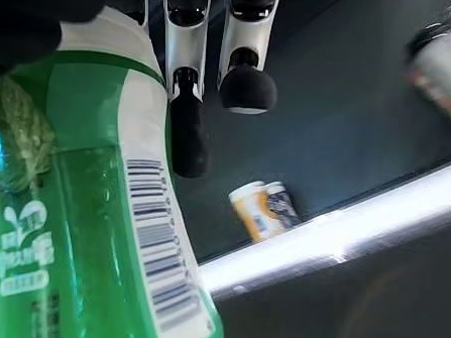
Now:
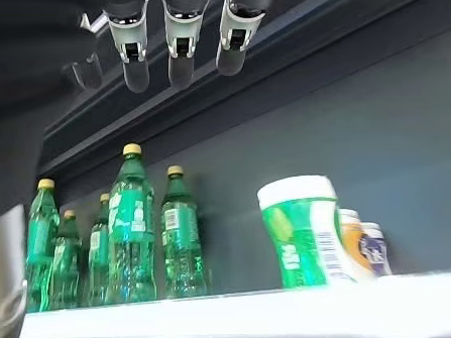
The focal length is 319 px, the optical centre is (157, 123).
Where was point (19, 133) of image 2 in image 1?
on the gripper
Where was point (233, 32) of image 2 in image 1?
on the gripper
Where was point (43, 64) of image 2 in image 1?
on the gripper
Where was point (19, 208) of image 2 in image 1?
on the gripper
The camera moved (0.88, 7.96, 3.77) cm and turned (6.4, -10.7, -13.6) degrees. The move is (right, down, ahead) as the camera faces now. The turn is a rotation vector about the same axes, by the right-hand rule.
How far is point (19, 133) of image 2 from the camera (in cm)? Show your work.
Same point in image 1: it moves with the camera, so can't triangulate
Estimated depth ≈ 6.1 cm
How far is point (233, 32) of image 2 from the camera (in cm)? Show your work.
Same point in image 1: it moves with the camera, so can't triangulate
Estimated depth ≈ 15.3 cm
